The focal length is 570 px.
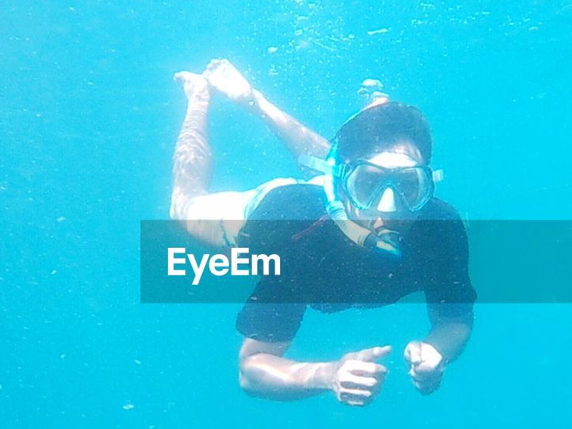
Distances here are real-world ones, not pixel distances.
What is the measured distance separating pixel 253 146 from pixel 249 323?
11.7m

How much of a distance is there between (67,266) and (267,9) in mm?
14787

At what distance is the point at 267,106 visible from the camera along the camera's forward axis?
919 cm

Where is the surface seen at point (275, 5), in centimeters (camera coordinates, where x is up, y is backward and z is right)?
(395, -1127, -20)

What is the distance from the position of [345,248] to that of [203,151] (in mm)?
4512

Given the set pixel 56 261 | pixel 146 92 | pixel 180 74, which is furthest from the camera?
pixel 56 261

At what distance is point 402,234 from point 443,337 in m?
0.92

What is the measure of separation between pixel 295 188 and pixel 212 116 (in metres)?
9.30

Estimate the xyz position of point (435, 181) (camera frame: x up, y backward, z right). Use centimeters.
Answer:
(25, -449, 117)

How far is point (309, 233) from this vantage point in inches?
185

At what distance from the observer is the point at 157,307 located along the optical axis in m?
23.0

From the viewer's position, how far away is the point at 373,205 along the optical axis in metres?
4.30

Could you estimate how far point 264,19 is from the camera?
1168 cm

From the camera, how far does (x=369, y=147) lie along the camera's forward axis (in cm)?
460

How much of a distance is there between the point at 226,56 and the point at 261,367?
965cm

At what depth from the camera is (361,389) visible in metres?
3.20

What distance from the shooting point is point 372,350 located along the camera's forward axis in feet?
10.7

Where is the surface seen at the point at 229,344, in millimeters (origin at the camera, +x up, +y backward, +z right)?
(-5768, -24961, -2488)

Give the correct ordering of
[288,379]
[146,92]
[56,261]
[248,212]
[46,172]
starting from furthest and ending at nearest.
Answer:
[56,261] > [46,172] > [146,92] > [248,212] > [288,379]

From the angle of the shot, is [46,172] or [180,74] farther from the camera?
[46,172]

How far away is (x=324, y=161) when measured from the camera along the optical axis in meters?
4.64

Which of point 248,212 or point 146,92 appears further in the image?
point 146,92

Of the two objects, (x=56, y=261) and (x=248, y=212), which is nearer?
(x=248, y=212)
